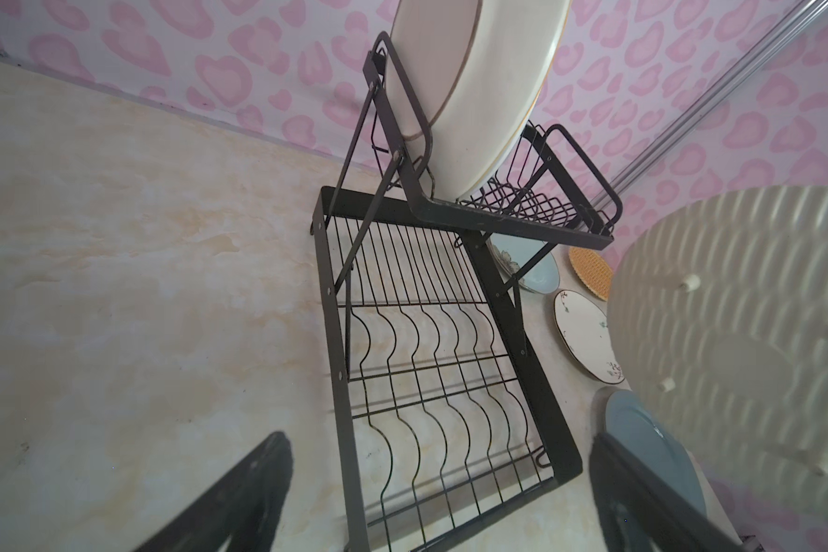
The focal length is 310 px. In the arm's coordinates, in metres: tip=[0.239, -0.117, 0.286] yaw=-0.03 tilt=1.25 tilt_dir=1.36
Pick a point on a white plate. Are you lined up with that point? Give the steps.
White plate: at (475, 42)
Where the gripper would land, going straight down: (279, 536)
Gap right in the picture ~ -0.005 m (measured parallel to the ground, though from here the point appears right of the landing spot)
Gap up in the picture ~ 0.186 m
Picture right, in the arm's axes = (cos(yaw), sin(yaw)) = (cos(-0.03), sin(-0.03)) = (1.000, -0.030)
Picture up, in the arm's axes = (-sin(yaw), cos(yaw)) = (0.030, 1.000)
Move = gap right * picture right + gap up * picture up = -0.005 * (1.000, -0.030) + 0.186 * (0.030, 1.000) = (0.001, 0.186) m
New position = tip + move = (0.239, -0.117) + (0.001, 0.186) = (0.240, 0.069) m
Distance to move = sqrt(0.001**2 + 0.186**2) = 0.186 m
Lined up (within 0.02 m)? 0.186 >= 0.02, so no
